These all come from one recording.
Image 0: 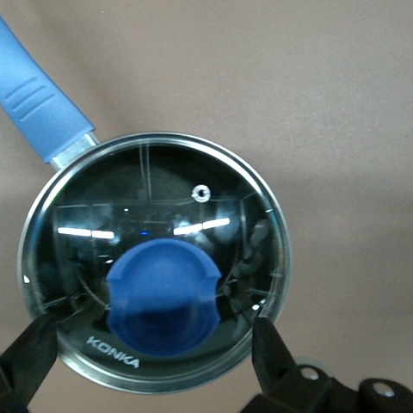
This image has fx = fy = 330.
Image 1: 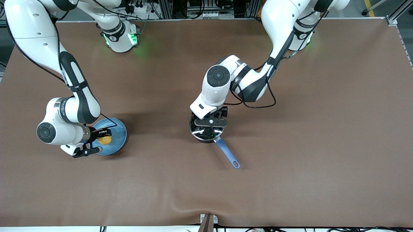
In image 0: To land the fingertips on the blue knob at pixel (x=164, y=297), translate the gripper 5 millimeters right, 17 millimeters up and 7 millimeters forward.
